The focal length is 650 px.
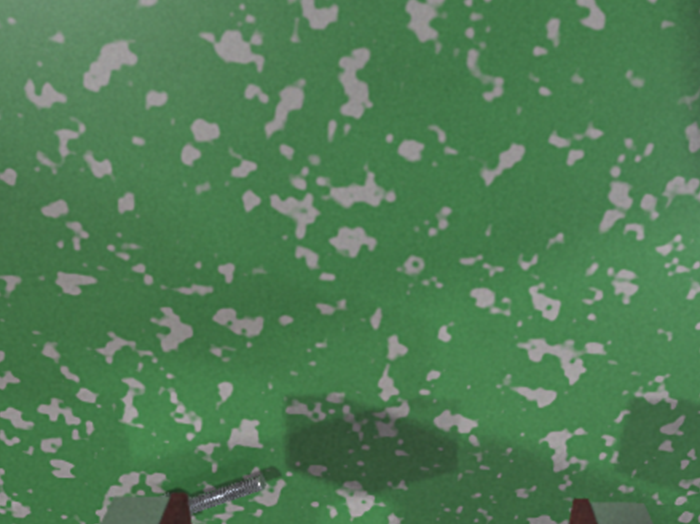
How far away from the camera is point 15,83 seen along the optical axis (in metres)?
0.100

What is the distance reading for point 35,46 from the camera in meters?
0.097

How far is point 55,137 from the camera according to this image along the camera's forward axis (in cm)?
10.3

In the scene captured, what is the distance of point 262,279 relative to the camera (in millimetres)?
111

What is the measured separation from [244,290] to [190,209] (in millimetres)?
16

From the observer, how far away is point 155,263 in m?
0.111

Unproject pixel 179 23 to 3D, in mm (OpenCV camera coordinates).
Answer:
(-24, -34, 95)

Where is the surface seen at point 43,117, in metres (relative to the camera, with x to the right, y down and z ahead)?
(-0.046, -0.022, 0.102)

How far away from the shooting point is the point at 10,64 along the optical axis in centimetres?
9.9

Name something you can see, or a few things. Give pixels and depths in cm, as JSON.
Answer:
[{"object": "bolt", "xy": [225, 494], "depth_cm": 12.5}]

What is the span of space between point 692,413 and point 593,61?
0.229 feet

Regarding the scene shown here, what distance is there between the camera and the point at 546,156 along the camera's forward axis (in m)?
0.100

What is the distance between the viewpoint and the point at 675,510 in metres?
0.129
